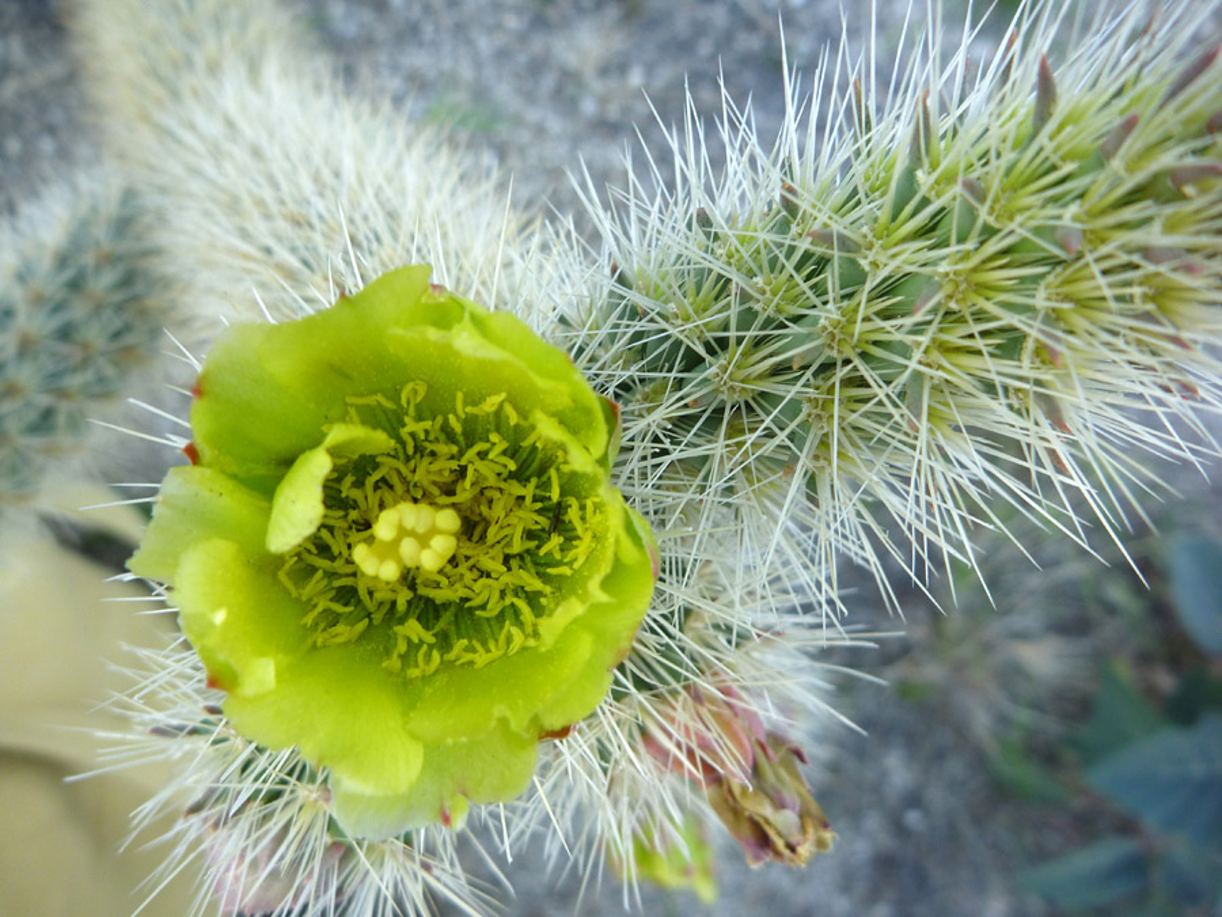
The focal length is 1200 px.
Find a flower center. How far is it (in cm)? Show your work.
Position in the image: (446, 535)
Opposite edges: (304, 617), (592, 470)
Size in the image = √((592 - 304)² + (617 - 470)²) = 323 px
Actual size ≈ 2.6 cm
Distance from the camera = focal length · actual size / size in the image = 1200 · 2.6 / 323 = 9.7 cm
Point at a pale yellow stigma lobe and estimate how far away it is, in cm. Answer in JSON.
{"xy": [409, 541], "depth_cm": 9.3}
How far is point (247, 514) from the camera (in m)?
0.088
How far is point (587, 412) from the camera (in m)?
0.087
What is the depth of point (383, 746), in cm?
8.6
